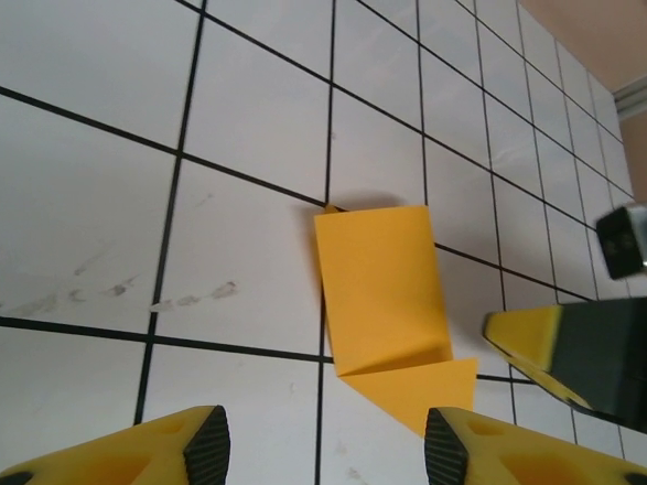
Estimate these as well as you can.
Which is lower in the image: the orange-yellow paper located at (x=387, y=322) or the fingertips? The fingertips are lower in the image.
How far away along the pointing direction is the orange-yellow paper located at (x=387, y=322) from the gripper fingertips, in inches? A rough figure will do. Estimated 6 inches.
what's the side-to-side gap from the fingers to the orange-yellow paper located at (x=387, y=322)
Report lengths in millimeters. Looks like 40 millimeters right.
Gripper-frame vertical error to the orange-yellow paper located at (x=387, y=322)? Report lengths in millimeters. It's 82 millimeters down in the gripper's frame.
